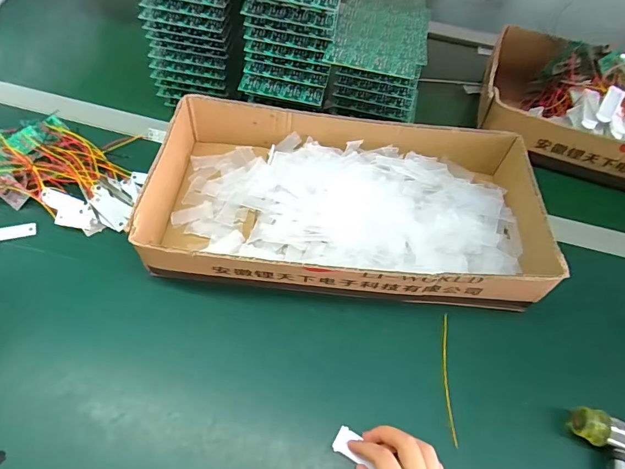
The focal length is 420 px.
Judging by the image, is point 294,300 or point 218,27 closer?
point 294,300

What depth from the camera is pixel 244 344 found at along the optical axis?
0.431 metres

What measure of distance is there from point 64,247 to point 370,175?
36.0cm

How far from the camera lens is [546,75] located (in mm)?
644

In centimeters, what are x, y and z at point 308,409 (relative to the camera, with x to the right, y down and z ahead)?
(-0.4, 16.6, 40.2)

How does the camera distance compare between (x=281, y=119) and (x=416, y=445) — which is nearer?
(x=416, y=445)

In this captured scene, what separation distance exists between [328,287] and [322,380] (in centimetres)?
9.2

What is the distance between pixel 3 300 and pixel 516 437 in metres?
0.539

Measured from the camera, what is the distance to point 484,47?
794 mm

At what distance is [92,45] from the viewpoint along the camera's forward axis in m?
0.976

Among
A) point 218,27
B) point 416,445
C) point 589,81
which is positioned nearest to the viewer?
point 416,445

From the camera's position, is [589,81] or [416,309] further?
[589,81]

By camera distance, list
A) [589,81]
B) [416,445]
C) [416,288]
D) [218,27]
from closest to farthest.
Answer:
[416,445], [416,288], [218,27], [589,81]

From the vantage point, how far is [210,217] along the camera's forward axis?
1.590 ft

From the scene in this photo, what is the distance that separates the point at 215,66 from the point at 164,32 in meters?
0.072

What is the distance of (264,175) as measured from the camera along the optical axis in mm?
510

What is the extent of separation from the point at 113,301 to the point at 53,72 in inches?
25.65

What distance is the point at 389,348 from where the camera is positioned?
44.1 cm

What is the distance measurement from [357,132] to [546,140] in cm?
26.3

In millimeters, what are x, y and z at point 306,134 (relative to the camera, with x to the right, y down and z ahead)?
(-8, -129, 541)

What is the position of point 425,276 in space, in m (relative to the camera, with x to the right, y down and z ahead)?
(0.106, 0.040, 0.397)

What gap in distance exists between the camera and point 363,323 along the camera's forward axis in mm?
445

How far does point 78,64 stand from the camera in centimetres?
93.7
